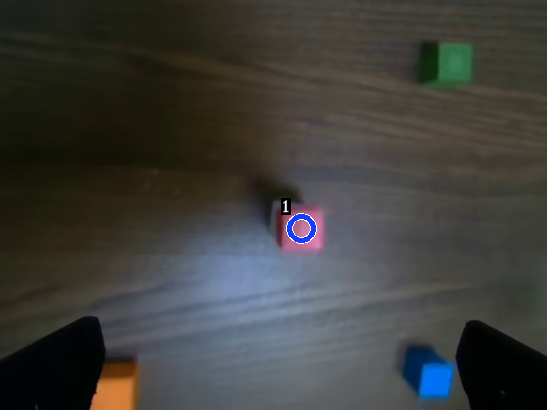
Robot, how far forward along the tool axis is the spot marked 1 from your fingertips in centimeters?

14.1 cm

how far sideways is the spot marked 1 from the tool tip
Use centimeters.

Right: 0.8 cm

